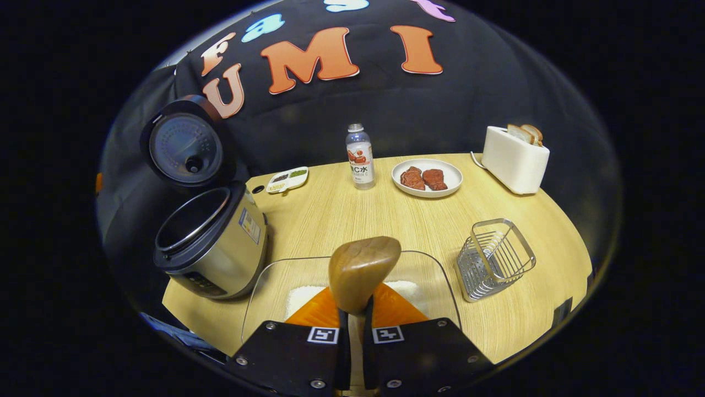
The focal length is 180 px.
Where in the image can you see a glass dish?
[261, 279]

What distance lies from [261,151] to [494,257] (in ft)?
3.012

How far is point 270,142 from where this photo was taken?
0.687 meters

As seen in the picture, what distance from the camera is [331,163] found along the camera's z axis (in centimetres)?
75.2

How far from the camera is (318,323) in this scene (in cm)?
7.2

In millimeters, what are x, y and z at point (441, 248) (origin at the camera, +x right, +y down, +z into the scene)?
(156, 96, 280)

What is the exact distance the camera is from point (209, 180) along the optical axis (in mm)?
280

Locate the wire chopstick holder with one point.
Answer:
(495, 259)

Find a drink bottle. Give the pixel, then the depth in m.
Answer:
(359, 156), 0.436 m

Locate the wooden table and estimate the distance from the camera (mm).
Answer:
[386,220], 374 mm

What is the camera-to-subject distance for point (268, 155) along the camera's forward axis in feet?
2.393

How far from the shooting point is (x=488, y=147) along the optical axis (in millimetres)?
421

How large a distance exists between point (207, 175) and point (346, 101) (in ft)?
1.786

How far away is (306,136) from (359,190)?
0.383 meters

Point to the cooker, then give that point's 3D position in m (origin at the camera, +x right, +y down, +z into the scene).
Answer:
[212, 248], at (-0.194, 0.074, 0.175)

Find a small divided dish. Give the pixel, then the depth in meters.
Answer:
[286,180], 0.633 meters

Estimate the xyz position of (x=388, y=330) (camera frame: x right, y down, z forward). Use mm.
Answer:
(16, 70, 61)

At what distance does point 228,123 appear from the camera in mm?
607

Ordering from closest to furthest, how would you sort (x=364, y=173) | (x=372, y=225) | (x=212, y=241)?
(x=212, y=241), (x=372, y=225), (x=364, y=173)

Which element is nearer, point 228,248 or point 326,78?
point 228,248

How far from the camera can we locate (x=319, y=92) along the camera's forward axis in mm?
543

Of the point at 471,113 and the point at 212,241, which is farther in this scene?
the point at 471,113
